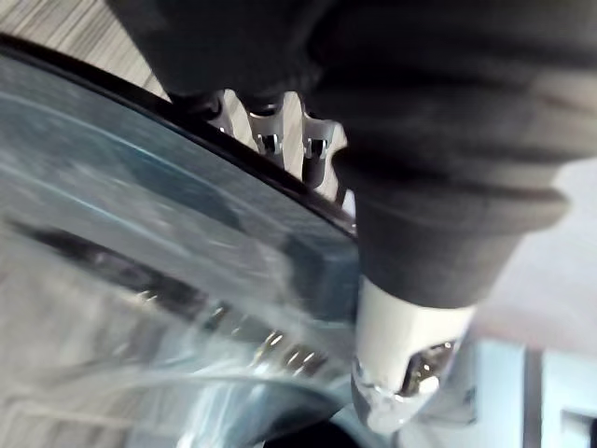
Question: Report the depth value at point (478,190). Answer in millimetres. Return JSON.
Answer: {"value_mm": 49}

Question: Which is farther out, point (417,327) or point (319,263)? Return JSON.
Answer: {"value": "point (319,263)"}

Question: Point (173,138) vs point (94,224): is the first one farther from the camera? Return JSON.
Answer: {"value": false}

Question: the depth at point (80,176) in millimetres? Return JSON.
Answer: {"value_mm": 113}

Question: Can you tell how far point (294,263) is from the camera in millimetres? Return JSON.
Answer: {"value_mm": 127}

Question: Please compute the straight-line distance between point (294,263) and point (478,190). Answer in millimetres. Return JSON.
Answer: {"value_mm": 88}

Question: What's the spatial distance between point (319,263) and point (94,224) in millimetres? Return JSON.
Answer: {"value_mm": 106}

